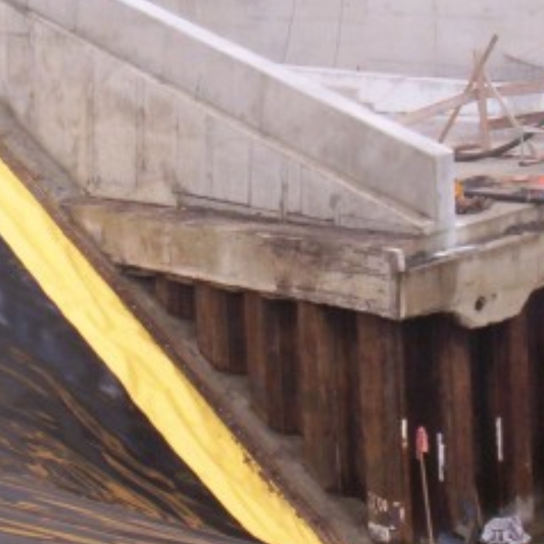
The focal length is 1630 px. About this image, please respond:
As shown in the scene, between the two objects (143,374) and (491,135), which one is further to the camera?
(491,135)

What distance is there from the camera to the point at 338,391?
11.7m

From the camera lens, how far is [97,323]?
1262 centimetres

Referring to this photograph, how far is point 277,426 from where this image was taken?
12157mm

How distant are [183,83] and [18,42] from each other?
7.40 feet

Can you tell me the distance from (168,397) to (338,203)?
75.4 inches

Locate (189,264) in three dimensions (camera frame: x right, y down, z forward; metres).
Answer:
(-0.63, -0.06, 12.55)

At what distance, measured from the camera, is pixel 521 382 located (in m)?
12.2

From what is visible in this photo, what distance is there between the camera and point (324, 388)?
462 inches

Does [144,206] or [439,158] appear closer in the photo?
[439,158]

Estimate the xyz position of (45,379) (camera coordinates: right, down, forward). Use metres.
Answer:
(-1.61, 0.76, 11.61)

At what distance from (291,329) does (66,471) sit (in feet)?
7.99

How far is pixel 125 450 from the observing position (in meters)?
11.4

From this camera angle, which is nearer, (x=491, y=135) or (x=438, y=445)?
(x=438, y=445)

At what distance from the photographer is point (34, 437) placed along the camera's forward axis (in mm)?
10611

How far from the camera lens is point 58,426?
36.2ft

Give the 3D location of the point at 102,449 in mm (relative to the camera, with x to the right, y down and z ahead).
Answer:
(-1150, 1199, 11133)

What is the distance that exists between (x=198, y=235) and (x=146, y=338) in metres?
0.94

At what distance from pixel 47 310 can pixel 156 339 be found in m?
0.90

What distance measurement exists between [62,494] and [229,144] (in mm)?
5182

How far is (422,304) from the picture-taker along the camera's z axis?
439 inches
